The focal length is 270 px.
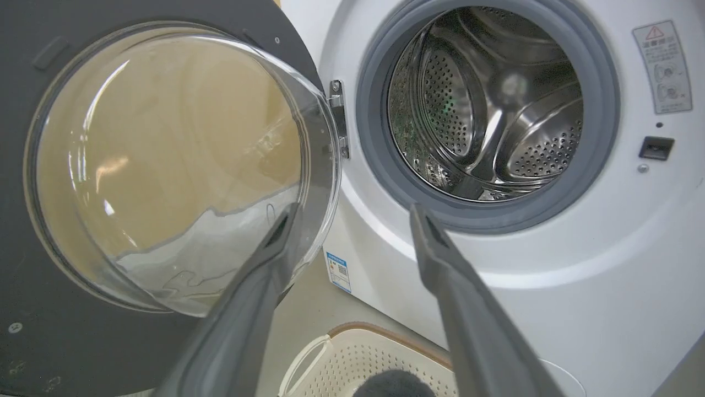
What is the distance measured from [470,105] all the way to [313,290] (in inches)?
25.78

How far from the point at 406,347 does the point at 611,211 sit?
34.4cm

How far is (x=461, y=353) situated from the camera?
6.5 centimetres

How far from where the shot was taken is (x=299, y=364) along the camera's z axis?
42.9 centimetres

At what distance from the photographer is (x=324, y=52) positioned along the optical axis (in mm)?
438

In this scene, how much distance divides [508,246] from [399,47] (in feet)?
1.066

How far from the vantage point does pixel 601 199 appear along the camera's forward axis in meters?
0.295

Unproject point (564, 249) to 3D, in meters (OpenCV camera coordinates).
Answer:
(0.271, 0.067, 0.341)

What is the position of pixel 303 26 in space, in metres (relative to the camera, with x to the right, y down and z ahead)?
(-0.080, -0.279, 0.440)

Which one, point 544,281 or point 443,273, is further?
point 544,281

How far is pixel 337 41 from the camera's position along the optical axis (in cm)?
43.1

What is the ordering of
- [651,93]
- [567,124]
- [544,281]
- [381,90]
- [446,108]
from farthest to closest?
[446,108]
[567,124]
[381,90]
[544,281]
[651,93]

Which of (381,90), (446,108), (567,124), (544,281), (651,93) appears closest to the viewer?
(651,93)

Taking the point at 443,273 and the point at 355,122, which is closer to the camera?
the point at 443,273

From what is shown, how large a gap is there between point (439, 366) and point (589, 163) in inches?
13.81

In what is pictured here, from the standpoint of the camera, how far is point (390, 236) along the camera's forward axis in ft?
1.716

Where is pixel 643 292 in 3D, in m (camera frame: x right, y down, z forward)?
(0.324, 0.107, 0.286)

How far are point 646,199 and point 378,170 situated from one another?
340 mm

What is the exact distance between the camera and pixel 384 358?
48.1 centimetres

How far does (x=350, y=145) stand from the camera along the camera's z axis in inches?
19.78

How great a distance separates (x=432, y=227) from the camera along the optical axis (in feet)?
0.307

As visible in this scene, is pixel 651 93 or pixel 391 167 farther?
pixel 391 167

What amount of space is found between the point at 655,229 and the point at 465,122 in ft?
1.665
